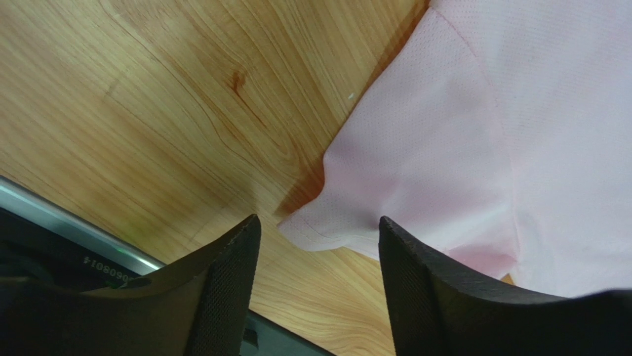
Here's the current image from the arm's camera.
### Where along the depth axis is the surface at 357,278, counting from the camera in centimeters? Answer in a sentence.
The surface at 357,278 is at a depth of 20.6 cm.

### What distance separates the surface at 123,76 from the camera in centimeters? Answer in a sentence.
The surface at 123,76 sits 10.9 cm from the camera.

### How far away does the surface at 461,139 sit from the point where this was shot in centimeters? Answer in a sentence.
The surface at 461,139 appears at a camera distance of 16.4 cm.

